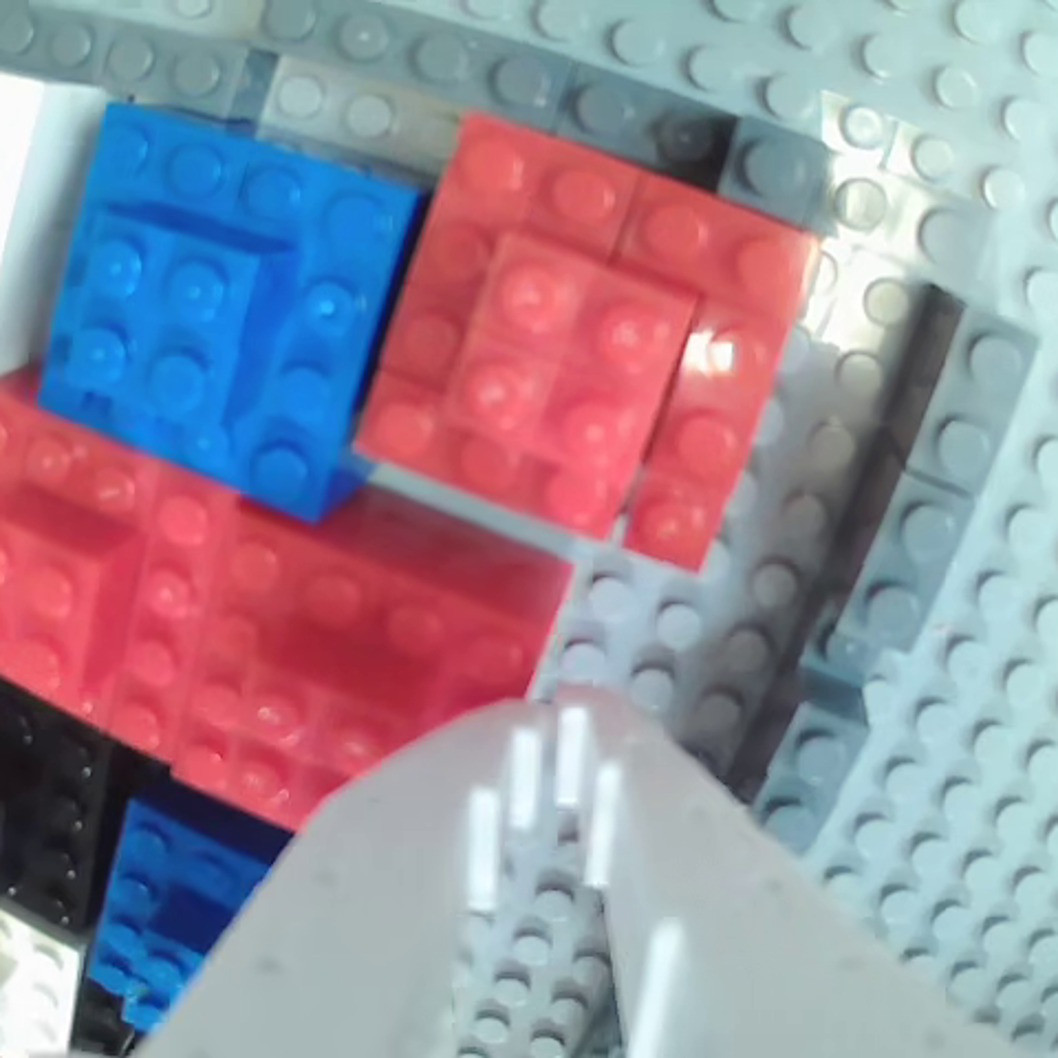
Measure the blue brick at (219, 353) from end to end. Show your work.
Real size ≈ 3.4 cm
Endpoints: (190, 468), (273, 146)
Size in the image = √((273 − 190)² + (468 − 146)²) = 333 px
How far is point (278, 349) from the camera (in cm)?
9.5
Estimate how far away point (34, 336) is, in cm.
10.9
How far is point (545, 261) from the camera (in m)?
0.085
